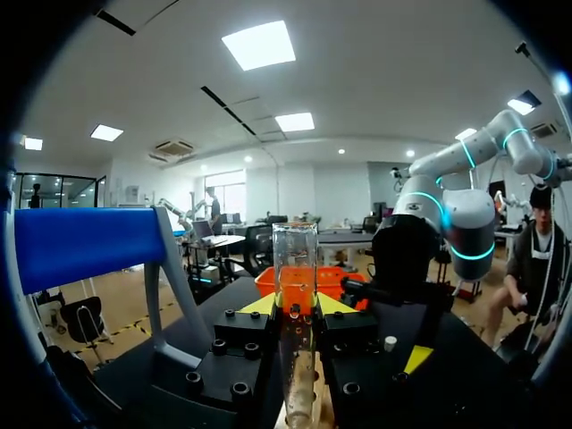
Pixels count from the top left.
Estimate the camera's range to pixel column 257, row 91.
2.02 m
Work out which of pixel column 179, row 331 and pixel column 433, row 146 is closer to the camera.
pixel column 179, row 331
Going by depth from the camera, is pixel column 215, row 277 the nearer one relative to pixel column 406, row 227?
no
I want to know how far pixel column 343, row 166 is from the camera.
5.14 m
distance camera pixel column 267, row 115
2.72 m
